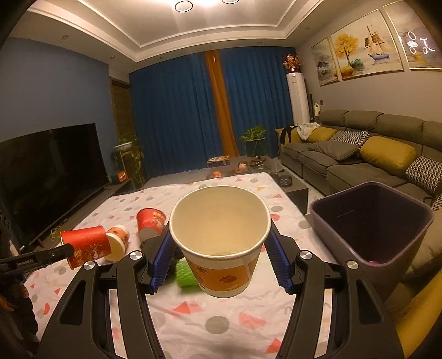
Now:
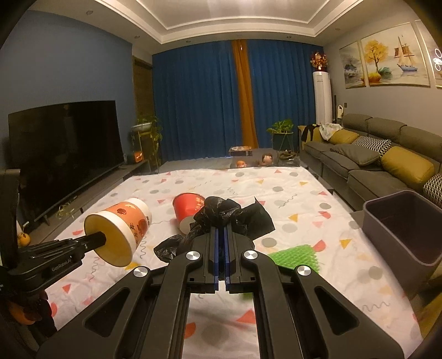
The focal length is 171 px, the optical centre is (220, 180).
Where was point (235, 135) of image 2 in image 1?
[215, 146]
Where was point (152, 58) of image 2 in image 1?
[129, 77]
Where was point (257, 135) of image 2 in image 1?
[236, 143]
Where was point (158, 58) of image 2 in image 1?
[134, 77]
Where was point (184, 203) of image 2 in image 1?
[143, 217]
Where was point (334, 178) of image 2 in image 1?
[314, 176]
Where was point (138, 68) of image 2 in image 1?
[116, 88]
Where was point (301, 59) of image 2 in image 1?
[274, 62]
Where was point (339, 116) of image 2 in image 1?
[316, 115]
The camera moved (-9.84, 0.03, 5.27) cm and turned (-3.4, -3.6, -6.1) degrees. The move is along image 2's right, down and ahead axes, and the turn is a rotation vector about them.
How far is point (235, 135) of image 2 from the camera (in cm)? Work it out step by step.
Same point in image 1: (215, 146)
Lens distortion: small
Without the rotation = (215, 146) rotated by (3.4, 3.6, 6.1) degrees = (230, 136)
Shift in x = 230 - 235 = -5 px, too small to triangulate
Depth by eye ≈ 329.7 cm
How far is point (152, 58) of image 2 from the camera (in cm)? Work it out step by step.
Same point in image 1: (129, 77)
Lens distortion: too large to triangulate
Depth by eye ≈ 279.9 cm
